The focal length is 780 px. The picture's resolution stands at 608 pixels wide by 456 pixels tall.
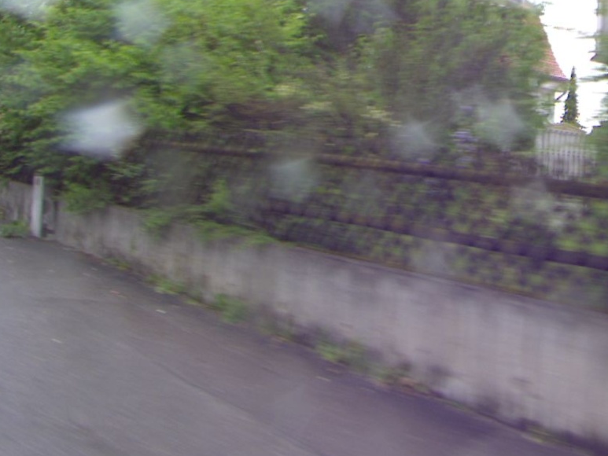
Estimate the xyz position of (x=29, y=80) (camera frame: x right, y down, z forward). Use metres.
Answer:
(-2.99, -1.60, 9.47)

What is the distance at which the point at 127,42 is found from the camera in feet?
29.4

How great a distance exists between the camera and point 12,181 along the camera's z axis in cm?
1159

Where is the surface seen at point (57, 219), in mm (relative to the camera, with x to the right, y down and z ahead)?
(-2807, -107, 9948)

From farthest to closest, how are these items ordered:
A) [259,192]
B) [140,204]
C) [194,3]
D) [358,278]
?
[194,3]
[140,204]
[259,192]
[358,278]

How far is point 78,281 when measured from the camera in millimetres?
7940

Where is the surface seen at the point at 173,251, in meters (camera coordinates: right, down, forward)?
(-1.14, 0.20, 7.50)

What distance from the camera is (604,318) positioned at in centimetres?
409

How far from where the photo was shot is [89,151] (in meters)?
8.89

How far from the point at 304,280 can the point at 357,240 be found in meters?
0.60

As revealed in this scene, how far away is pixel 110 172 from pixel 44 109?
85 centimetres

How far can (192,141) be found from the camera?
24.8 feet

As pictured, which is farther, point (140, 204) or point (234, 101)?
point (140, 204)

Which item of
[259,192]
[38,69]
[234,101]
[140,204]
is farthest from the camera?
[38,69]

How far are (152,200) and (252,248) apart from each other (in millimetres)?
1896

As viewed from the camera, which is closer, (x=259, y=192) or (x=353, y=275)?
(x=353, y=275)

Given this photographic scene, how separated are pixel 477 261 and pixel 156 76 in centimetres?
465

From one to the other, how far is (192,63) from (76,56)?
1299 millimetres

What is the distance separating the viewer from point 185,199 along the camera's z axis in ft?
24.5

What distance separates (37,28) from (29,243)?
269 centimetres

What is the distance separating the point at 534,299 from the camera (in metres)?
4.64

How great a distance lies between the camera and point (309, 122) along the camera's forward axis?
696 cm

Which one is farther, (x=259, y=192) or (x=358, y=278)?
(x=259, y=192)
